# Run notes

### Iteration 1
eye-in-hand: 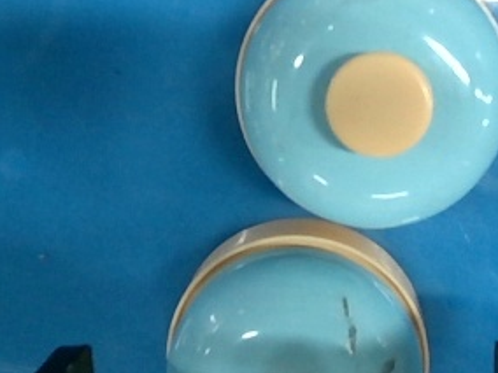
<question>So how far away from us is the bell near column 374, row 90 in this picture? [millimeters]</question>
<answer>123 millimetres, roughly.</answer>

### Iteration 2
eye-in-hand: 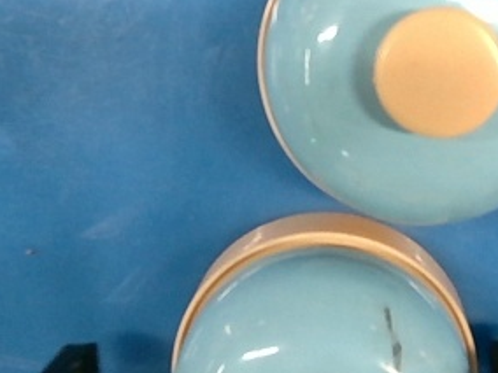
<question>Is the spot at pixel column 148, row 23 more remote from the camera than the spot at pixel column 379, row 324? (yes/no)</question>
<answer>Yes</answer>
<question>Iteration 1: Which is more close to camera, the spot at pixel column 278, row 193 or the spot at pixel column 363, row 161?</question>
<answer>The closer one is the spot at pixel column 363, row 161.</answer>

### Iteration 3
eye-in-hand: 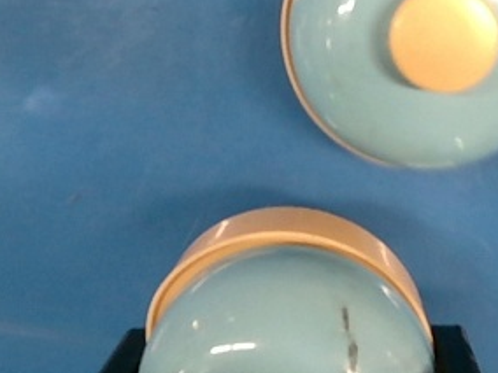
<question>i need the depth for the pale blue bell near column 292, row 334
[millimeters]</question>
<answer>That's 124 millimetres.</answer>
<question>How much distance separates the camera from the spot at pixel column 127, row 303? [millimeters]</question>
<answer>That's 188 millimetres.</answer>
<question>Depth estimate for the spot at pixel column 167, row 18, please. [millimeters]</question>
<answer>The camera is 166 millimetres from the spot at pixel column 167, row 18.</answer>
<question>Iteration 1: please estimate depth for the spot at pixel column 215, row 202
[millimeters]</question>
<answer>It's about 179 millimetres away.</answer>

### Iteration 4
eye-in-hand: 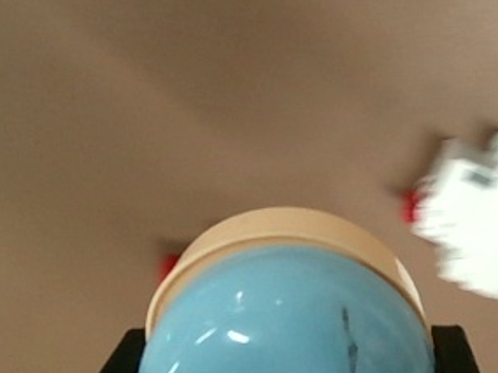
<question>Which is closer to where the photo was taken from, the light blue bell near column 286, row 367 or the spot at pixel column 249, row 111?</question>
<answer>It's the light blue bell near column 286, row 367.</answer>
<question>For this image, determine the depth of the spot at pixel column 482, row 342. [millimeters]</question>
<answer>The camera is 390 millimetres from the spot at pixel column 482, row 342.</answer>
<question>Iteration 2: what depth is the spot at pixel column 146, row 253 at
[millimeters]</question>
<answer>It's about 160 millimetres away.</answer>
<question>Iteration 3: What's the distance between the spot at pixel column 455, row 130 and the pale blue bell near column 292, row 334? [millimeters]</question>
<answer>Approximately 50 millimetres.</answer>
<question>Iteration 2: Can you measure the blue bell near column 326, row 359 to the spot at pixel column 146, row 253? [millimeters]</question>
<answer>About 56 millimetres.</answer>
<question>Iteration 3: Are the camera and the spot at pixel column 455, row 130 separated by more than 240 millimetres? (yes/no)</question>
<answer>No</answer>
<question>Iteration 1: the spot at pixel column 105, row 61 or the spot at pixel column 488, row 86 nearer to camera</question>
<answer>It looks like the spot at pixel column 488, row 86 is nearer.</answer>
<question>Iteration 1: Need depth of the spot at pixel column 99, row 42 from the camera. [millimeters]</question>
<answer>Roughly 174 millimetres from the viewpoint.</answer>
